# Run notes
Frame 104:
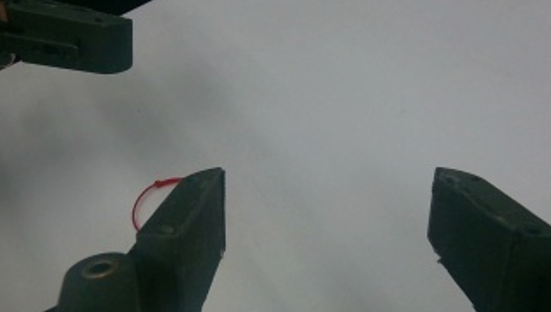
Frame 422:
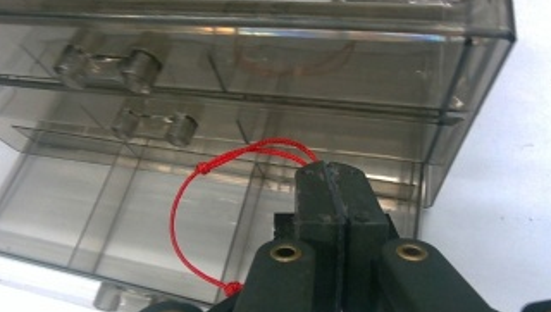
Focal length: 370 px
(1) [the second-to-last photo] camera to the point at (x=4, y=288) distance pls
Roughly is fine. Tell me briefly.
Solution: That's 21 cm.
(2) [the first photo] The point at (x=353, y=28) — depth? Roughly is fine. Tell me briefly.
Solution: Estimated at 30 cm.
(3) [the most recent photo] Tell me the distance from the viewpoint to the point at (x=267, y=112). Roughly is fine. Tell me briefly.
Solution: I'd estimate 13 cm.
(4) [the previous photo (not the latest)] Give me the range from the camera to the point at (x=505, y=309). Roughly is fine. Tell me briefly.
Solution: It's about 7 cm away.
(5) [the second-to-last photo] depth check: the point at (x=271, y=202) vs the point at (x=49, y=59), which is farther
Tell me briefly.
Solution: The point at (x=271, y=202) is further.
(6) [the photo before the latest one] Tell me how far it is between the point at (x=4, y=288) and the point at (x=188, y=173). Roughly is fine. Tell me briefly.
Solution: It comes to 12 cm.
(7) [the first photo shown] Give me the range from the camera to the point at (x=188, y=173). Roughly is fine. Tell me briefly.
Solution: The camera is 24 cm from the point at (x=188, y=173).
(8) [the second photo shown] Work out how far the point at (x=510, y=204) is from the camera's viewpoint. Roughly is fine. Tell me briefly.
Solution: I'd estimate 16 cm.
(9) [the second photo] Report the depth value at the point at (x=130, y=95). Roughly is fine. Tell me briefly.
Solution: Close to 14 cm.
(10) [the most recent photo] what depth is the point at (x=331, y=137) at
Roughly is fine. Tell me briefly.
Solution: Somewhere near 14 cm.
